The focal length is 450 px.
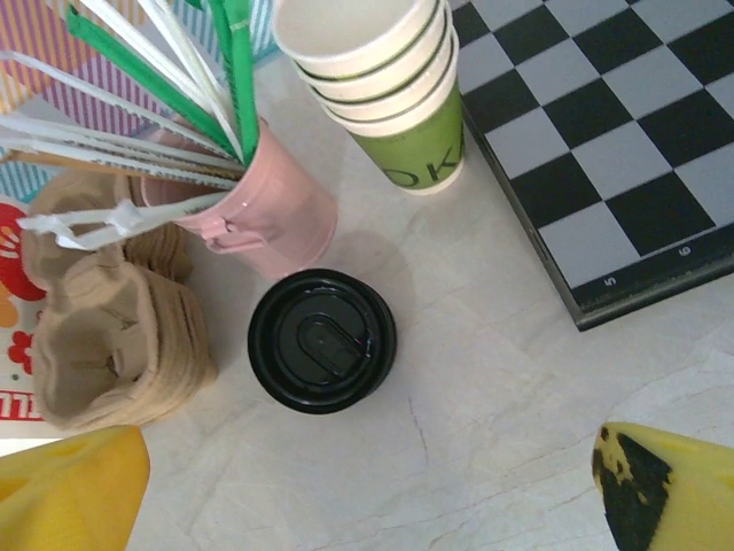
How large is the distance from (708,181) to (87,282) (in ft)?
1.311

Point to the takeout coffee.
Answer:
[322,341]

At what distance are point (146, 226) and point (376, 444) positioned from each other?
0.199 meters

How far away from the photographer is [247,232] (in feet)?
0.961

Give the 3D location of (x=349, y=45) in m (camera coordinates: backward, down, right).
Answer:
(-0.213, -0.110, -0.006)

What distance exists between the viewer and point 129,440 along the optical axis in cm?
8.8

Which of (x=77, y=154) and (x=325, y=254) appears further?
(x=325, y=254)

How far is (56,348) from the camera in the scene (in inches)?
12.65

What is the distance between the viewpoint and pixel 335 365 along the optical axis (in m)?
0.293

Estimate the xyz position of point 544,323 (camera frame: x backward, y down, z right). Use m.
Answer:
(-0.291, 0.030, 0.118)

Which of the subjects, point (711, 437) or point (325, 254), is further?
point (325, 254)

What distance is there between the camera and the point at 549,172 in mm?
280

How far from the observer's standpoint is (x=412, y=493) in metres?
0.287

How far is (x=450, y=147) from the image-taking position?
0.306 m

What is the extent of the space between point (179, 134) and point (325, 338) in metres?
0.170

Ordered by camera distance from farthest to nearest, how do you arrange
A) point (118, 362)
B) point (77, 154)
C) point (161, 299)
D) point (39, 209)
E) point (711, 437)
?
point (39, 209) > point (118, 362) > point (161, 299) > point (77, 154) > point (711, 437)

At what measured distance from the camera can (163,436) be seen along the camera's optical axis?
1.209 ft

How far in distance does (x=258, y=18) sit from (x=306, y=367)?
0.381 meters
